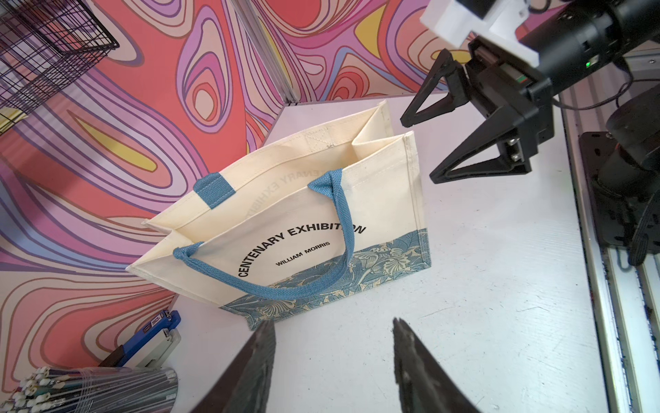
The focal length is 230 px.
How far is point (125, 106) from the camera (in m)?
0.45
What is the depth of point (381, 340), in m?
0.35
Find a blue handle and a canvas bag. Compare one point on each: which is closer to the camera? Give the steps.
Blue handle: at (326, 185), depth ≈ 22.7 cm
Canvas bag: at (294, 230), depth ≈ 27.1 cm
Comparison: 22.7 < 27.1
Closer: blue handle
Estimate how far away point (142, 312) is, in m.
0.50
